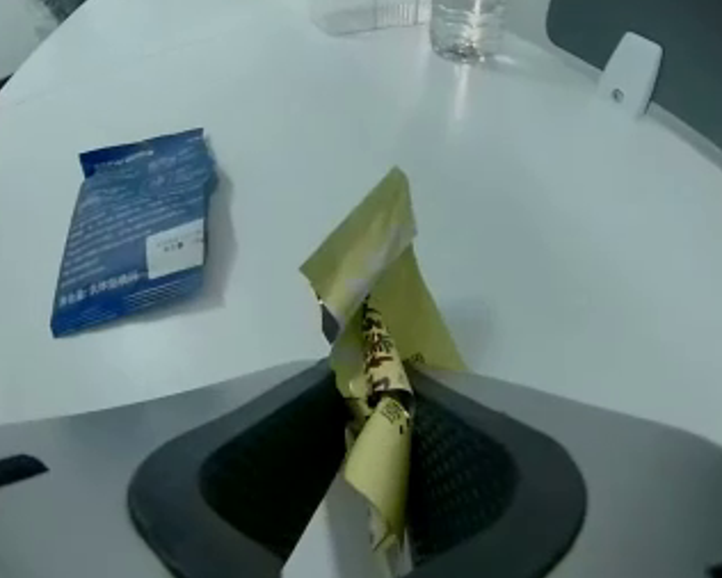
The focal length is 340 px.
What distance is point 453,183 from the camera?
0.547 feet

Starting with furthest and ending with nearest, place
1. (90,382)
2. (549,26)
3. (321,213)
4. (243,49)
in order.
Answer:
(243,49), (549,26), (321,213), (90,382)

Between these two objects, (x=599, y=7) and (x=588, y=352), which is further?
(x=599, y=7)

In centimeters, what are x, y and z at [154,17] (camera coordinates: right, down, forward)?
(-31.5, -37.9, 35.9)

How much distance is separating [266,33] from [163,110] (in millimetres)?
163

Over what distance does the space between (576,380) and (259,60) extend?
0.31 meters

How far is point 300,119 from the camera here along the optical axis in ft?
0.65

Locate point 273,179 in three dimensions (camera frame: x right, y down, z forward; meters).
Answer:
(-0.047, -0.056, 0.171)

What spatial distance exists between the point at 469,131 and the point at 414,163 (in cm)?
4.9

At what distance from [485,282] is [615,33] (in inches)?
9.23

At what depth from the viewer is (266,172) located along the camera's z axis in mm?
174

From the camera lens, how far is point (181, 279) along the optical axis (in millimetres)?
132

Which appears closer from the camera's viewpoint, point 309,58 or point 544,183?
point 544,183

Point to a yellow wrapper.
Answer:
[368,291]

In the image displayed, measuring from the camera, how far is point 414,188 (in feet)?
0.54

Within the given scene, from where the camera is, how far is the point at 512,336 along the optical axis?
0.13 m

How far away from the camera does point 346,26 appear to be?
273 mm

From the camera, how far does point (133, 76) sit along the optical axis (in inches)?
9.77
